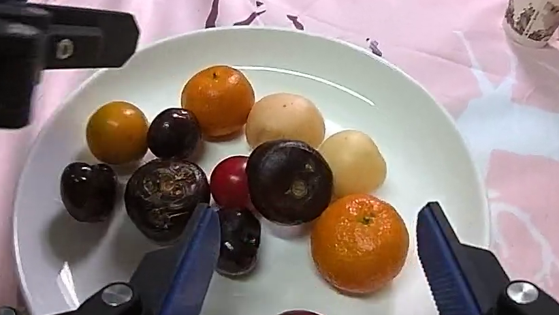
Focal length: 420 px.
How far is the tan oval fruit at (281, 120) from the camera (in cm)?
24.3
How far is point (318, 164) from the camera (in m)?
0.200
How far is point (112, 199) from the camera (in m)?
0.201
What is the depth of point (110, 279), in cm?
18.3
